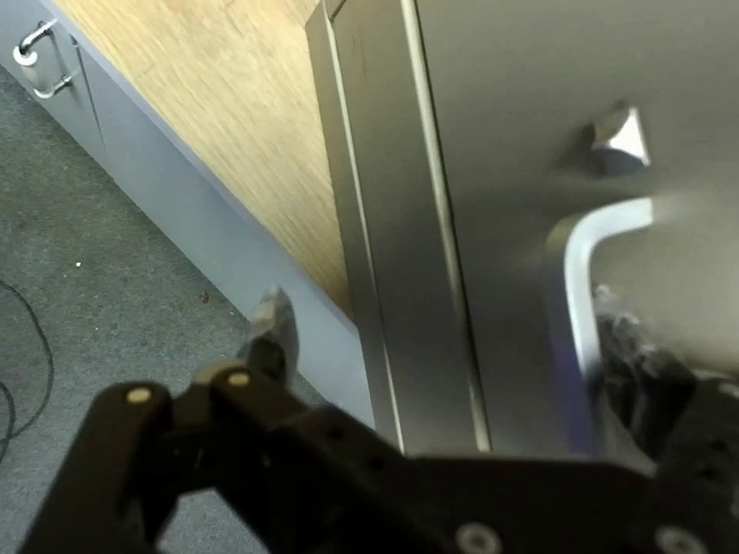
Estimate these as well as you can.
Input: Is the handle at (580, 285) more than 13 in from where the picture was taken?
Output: Nope.
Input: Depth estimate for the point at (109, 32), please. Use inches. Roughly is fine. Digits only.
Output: 13
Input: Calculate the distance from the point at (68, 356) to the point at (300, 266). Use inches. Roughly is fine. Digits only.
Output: 37
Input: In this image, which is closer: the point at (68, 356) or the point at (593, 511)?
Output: point at (593, 511)
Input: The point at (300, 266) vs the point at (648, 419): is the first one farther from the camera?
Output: Yep.
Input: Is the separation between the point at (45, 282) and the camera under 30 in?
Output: Nope.
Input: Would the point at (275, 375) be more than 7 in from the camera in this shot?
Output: Nope.
